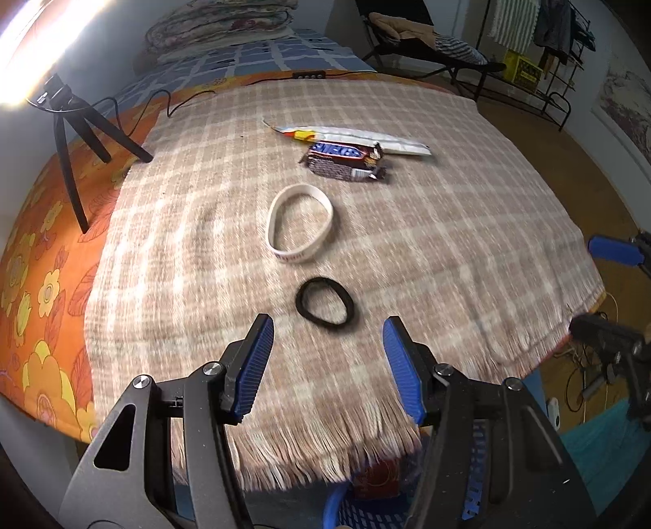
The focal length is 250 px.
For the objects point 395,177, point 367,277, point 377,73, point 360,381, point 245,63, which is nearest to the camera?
point 360,381

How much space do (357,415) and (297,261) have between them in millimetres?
119

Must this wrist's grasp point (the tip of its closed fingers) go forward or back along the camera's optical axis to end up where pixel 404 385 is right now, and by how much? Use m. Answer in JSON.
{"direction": "back", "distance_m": 0.051}

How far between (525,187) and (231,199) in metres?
0.409

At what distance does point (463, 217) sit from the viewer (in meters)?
0.231

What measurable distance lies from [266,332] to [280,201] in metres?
0.141

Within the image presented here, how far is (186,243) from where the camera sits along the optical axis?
0.189 metres

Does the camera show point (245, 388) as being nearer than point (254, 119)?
Yes

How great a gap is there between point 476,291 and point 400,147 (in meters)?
0.178

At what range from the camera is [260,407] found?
0.450ft

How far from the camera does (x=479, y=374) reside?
151mm

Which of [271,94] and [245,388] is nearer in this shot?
[245,388]

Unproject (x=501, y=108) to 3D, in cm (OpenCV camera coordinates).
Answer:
(134.0, -114.2, 131.1)

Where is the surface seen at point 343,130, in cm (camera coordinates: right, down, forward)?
(2.0, -14.9, 26.5)

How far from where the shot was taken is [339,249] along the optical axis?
0.651ft

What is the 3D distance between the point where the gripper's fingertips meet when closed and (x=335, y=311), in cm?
4.3

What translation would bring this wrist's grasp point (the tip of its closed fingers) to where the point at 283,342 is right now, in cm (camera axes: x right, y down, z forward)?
(-2.9, 2.2, 3.0)

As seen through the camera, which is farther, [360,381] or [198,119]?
[198,119]

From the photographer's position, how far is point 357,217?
0.217 m

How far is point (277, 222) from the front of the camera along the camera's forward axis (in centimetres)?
20.9

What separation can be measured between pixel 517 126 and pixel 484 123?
1.414 meters

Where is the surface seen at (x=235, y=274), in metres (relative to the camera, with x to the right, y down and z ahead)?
(-0.068, 0.013, 0.181)

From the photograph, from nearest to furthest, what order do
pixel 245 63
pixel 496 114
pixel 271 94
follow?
pixel 271 94, pixel 245 63, pixel 496 114

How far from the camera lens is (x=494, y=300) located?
185mm

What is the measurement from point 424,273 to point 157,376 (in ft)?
0.727

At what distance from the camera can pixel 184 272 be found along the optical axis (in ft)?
0.583

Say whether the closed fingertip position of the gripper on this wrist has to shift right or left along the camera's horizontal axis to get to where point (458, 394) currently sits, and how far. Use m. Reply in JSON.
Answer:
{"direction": "right", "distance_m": 0.041}
